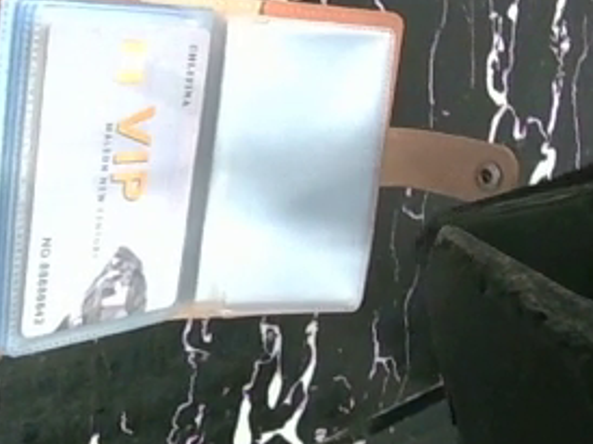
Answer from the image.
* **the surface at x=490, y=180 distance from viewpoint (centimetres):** 29
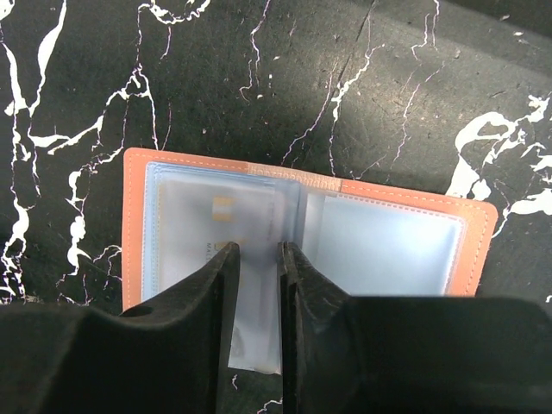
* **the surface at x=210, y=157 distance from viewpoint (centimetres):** 15
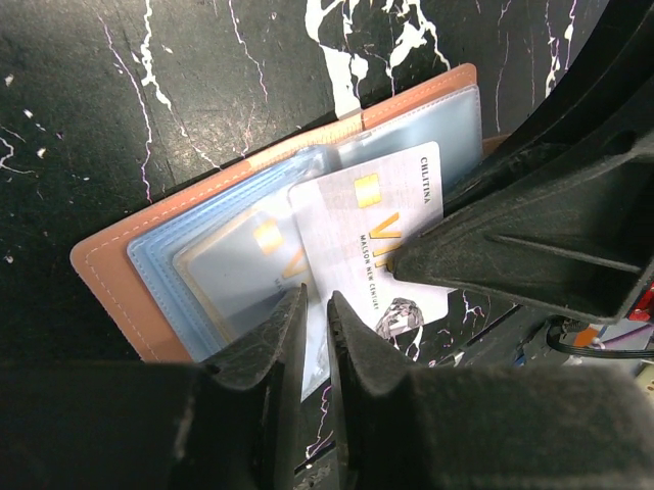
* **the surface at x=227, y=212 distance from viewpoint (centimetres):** 12
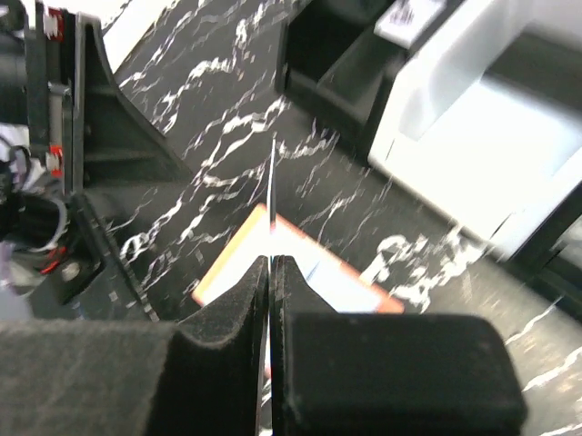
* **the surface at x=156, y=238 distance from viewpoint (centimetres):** 37
